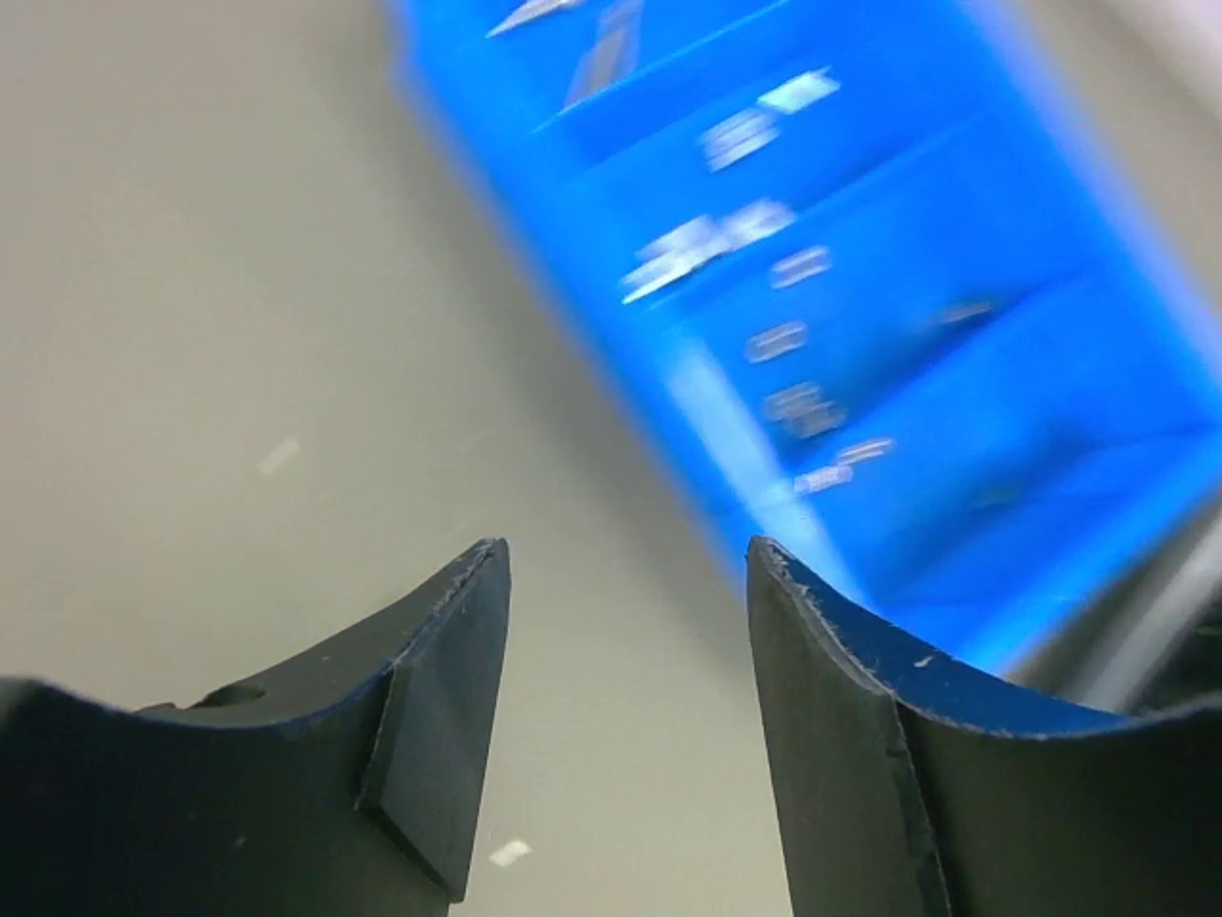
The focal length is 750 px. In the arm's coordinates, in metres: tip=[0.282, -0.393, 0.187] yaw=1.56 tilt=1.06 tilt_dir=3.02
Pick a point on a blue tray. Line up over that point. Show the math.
Blue tray: pixel (905, 342)
Spot straight below the gripper: (552, 575)
Error right in the picture: about 0.169 m
Error up in the picture: about 0.112 m
Picture right, in the arm's axes = (cos(yaw), sin(yaw)) = (cos(1.56), sin(1.56)) = (0.011, 1.000)
Picture up, in the arm's axes = (-sin(yaw), cos(yaw)) = (-1.000, 0.011)
Move = error right * picture right + error up * picture up = 0.169 * (0.011, 1.000) + 0.112 * (-1.000, 0.011) = (-0.110, 0.170) m
Target = tip + move = (0.282, -0.393) + (-0.110, 0.170) = (0.172, -0.223) m
Distance to move = sqrt((-0.110)^2 + 0.170^2) = 0.202 m
Lined up before moving (within 0.02 m)? 0.202 >= 0.02, so no
